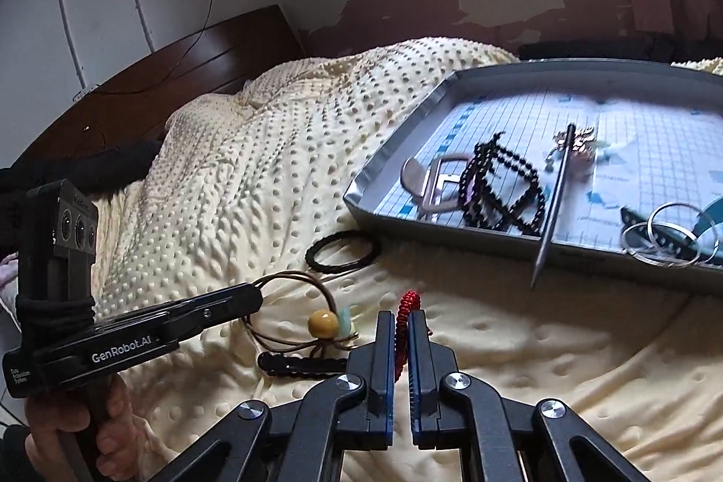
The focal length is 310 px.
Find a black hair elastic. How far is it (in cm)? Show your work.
Pixel: (340, 236)
Endpoints: (306, 261), (380, 242)
Size in pixels = sqrt((380 - 306)**2 + (261 - 242)**2) = 76 px
True size ~ 6.1 cm
Depth = focal length * true size / size in pixels = 310 * 6.1 / 76 = 24.9 cm
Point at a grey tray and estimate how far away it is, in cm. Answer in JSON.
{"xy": [560, 73], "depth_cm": 27.3}
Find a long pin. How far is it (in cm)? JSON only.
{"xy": [571, 128], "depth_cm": 21.1}
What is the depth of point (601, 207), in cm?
17.3
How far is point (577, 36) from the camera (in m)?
0.731
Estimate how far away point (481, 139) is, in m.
0.274
